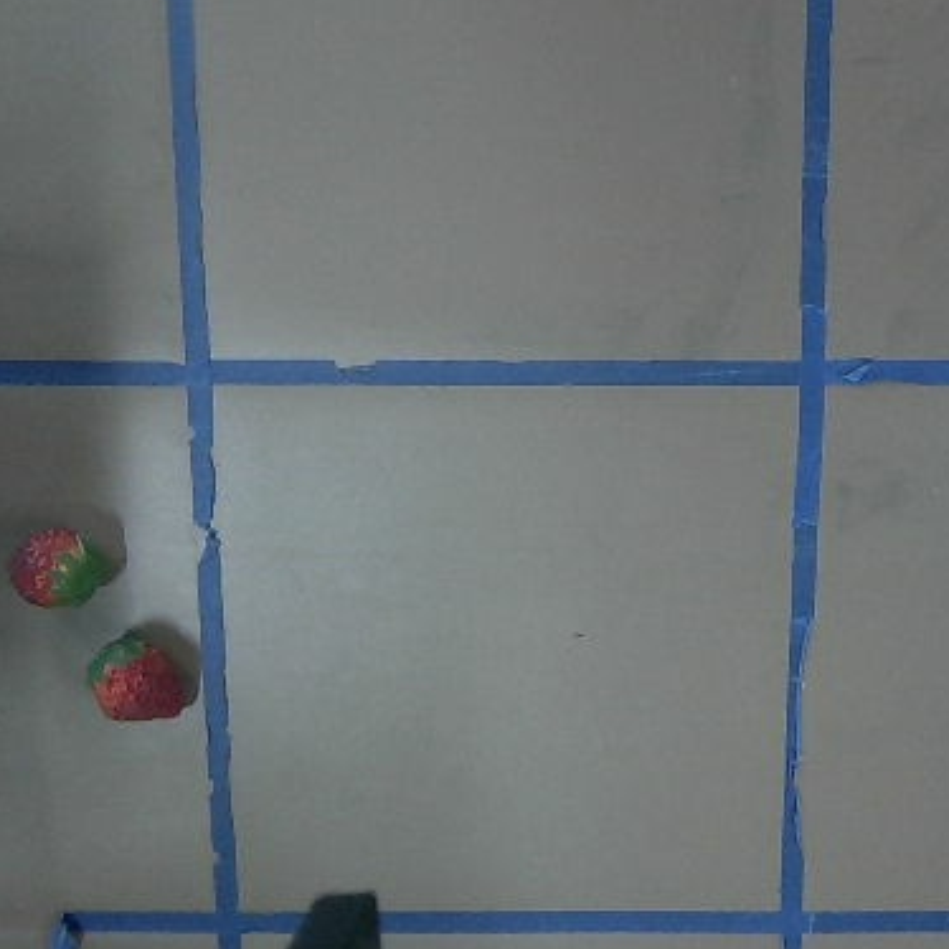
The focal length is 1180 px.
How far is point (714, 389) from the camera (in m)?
0.471
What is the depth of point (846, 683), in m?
0.492
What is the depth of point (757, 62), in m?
0.450
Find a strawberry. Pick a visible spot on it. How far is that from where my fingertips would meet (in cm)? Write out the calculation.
Where the fingertips would meet: pixel (732, 916), depth ≈ 16.0 cm
Strawberry: pixel (57, 569), depth ≈ 45.3 cm
Ahead = object depth − fingertip depth = 45.3 − 16.0 = 29.3 cm
Right of the fingertips ≈ -23.8 cm
Down from the fingertips ≈ -2.8 cm
Total distance = √(ahead² + right² + down²) = √(29.3² + (-23.8)² + (-2.8)²) = 37.9 cm
